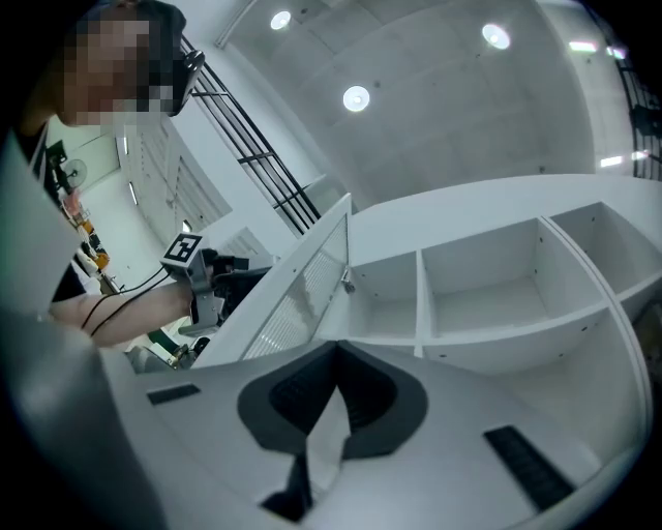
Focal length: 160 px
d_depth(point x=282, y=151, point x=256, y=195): 3 feet
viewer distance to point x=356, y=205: 12 feet
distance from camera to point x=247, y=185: 5 feet
